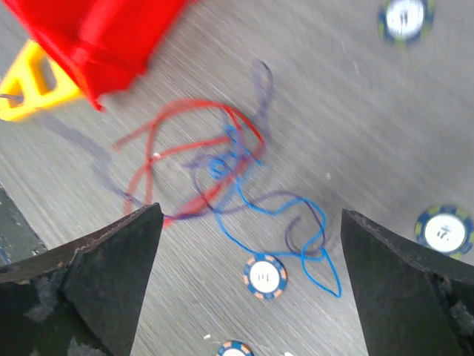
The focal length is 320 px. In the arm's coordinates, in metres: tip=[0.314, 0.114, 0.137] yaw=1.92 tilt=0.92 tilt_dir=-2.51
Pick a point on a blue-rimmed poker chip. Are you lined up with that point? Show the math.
Blue-rimmed poker chip: at (444, 225)
Spot straight below the gripper: (305, 197)
Error right in the image ≈ 0.106 m
Error up in the image ≈ -0.017 m
Image right, in the arm's axes = (cos(yaw), sin(yaw)) = (cos(1.92), sin(1.92)) = (-0.342, 0.940)
Image up, in the arm's axes = (-sin(yaw), cos(yaw)) = (-0.940, -0.342)
Move = error right × image right + error up × image up = 0.106 × (-0.342, 0.940) + (-0.017) × (-0.940, -0.342) = (-0.020, 0.105) m
Goal = tip + move = (0.314, 0.114) + (-0.020, 0.105) = (0.294, 0.219) m
Length of the move = √((-0.020)² + 0.105²) = 0.107 m
Lined up (within 0.02 m)? 0.107 ≥ 0.02, so no
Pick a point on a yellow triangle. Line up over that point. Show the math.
Yellow triangle: at (24, 83)
Spot straight below the gripper: (305, 197)
Error right in the image ≈ -0.331 m
Error up in the image ≈ 0.126 m
Image right, in the arm's axes = (cos(yaw), sin(yaw)) = (cos(1.92), sin(1.92)) = (-0.342, 0.940)
Image up, in the arm's axes = (-sin(yaw), cos(yaw)) = (-0.940, -0.342)
Move = error right × image right + error up × image up = -0.331 × (-0.342, 0.940) + 0.126 × (-0.940, -0.342) = (-0.005, -0.354) m
Goal = tip + move = (0.314, 0.114) + (-0.005, -0.354) = (0.309, -0.240) m
Length of the move = √((-0.005)² + (-0.354)²) = 0.354 m
Lined up before moving (within 0.02 m)? 0.354 ≥ 0.02, so no
